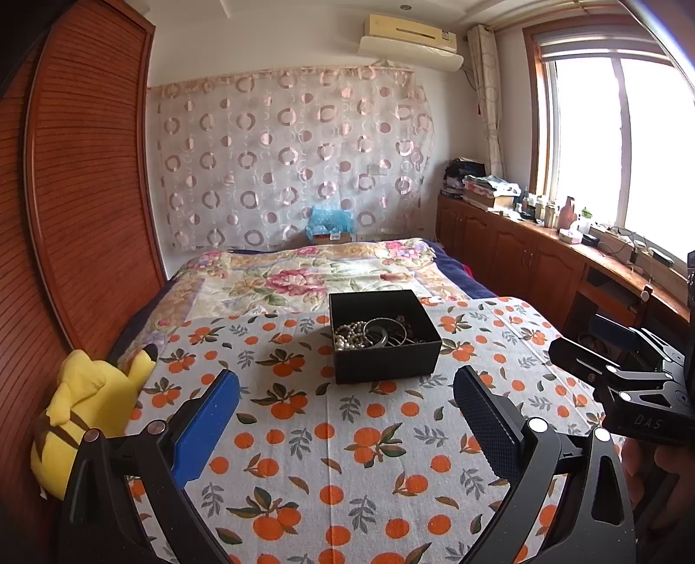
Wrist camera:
> What's the length of the vector from the black open box at x=384, y=339 to the floral quilt at x=312, y=277?
36.2 inches
> What's the length of the vector from the point at x=217, y=277 to the orange-print cloth at x=348, y=438?
46.0 inches
> What's the length of the vector from the point at x=398, y=450 to the point at x=533, y=128?
88.4 inches
> What's the length of the vector from the point at x=406, y=159 to the point at x=435, y=480?
88.7 inches
> What's the length of the vector from the point at x=316, y=353 to the point at x=200, y=347?
7.3 inches
